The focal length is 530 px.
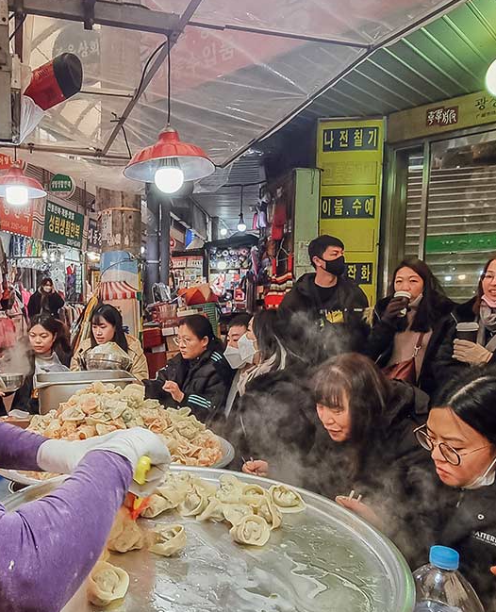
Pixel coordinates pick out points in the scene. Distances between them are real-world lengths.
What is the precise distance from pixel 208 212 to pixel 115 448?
67.9 ft

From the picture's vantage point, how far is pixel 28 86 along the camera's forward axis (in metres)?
4.30

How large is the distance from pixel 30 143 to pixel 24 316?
2981 mm

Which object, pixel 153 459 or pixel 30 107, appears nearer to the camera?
pixel 153 459

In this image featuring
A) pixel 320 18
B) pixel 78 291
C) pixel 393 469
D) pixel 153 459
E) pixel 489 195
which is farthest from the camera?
pixel 78 291

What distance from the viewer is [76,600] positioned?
138cm

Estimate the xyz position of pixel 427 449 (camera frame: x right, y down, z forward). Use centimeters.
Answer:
(91, 76, 285)

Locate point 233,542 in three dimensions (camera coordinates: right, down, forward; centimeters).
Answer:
(-5, 89, 189)

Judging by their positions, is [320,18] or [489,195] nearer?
[320,18]

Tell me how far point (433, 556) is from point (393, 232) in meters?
8.75

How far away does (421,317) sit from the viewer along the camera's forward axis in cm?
515

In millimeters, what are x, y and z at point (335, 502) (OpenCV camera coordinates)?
(394, 907, 2419)

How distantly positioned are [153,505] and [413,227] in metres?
8.59

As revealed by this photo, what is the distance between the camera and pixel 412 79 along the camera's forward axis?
879cm

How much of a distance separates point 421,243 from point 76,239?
7.21m

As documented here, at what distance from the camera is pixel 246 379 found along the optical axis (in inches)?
191

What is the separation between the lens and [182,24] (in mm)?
4056

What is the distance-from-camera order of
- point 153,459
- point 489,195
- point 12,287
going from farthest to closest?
point 12,287, point 489,195, point 153,459

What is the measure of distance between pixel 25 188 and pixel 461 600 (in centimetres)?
667

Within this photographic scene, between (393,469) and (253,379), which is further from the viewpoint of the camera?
(253,379)

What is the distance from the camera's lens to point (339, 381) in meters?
3.18

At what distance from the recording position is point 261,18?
429 cm

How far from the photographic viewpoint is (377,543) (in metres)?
1.86
